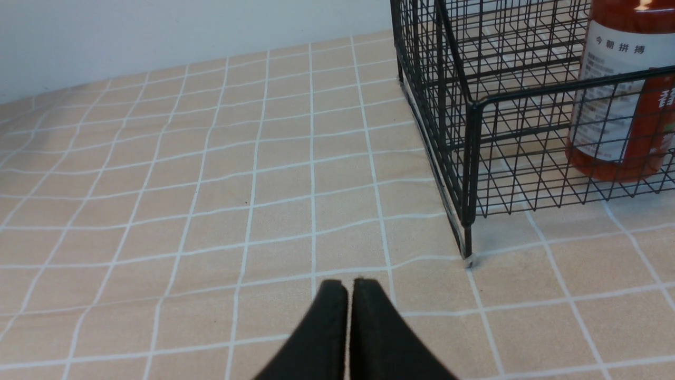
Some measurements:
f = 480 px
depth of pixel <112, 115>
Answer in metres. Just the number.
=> 0.506
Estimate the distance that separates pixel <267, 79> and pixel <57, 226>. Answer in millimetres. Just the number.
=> 244
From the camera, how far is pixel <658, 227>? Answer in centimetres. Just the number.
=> 28.5
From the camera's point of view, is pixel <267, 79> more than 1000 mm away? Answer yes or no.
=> no
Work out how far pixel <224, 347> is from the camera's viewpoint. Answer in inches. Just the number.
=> 10.5
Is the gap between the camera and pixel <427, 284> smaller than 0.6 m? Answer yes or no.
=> yes
